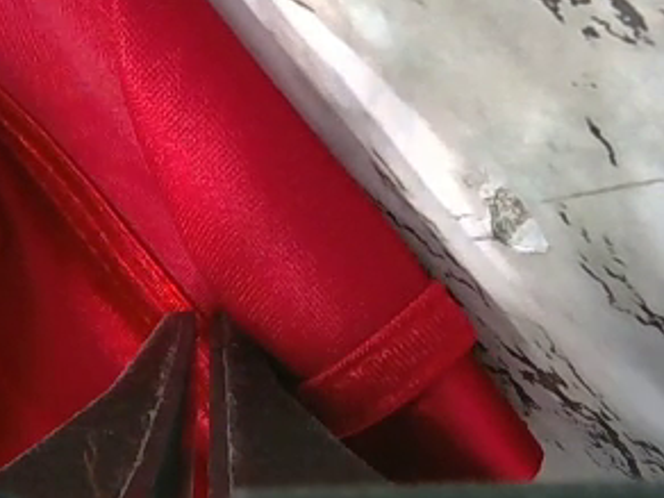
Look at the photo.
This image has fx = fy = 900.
Q1. How far is the spot at pixel x=374, y=385 from me, looking through this camera? Answer in inches. Digits only.
A1. 4.3

Q2. Depth to the spot at pixel x=30, y=158, please. Answer in inches. Digits only.
A2. 6.1

Q3. Tell me the distance between the camera and the spot at pixel x=590, y=367. Answer in inches. Digits only.
A3. 4.0

Q4. Which is at a greater distance from the camera, the spot at pixel x=37, y=135 or the spot at pixel x=262, y=324?
A4. spot at pixel x=37, y=135

Q5. How far is the spot at pixel x=346, y=205 from where the picture was taken? Answer in inches. Digits only.
A5. 4.3

Q6. Distance of the spot at pixel x=540, y=53 from the lens? Answer in inches. Digits only.
A6. 3.4

Q7. How far are the spot at pixel x=540, y=53 and the spot at pixel x=590, y=367 from each other? Answer in inches. Digits only.
A7. 1.4

Q8. Say how far the spot at pixel x=30, y=158 is from the spot at pixel x=37, y=135. Answer in inches. Digits only.
A8. 0.3

